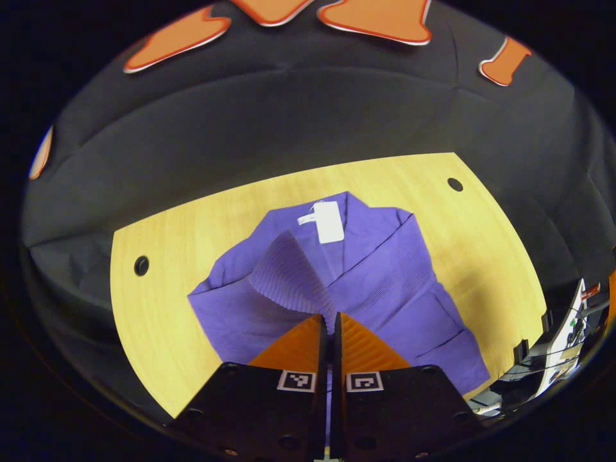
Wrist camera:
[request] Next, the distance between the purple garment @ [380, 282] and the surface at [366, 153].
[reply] I'd say 34.7 centimeters.
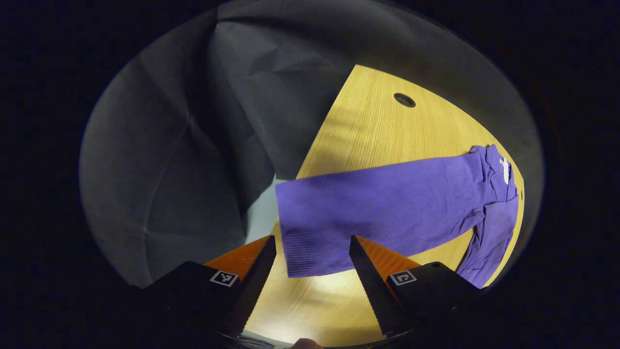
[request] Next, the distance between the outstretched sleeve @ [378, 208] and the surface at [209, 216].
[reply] I'd say 60.5 centimeters.
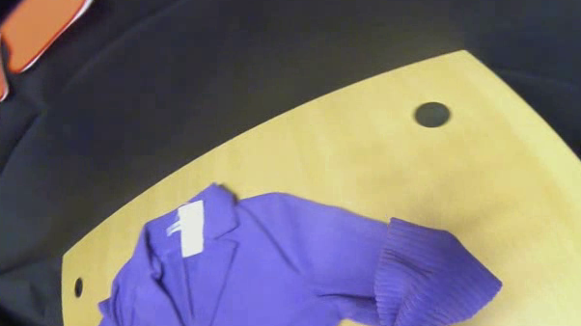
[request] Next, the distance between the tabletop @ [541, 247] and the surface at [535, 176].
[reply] I'd say 10.5 centimeters.
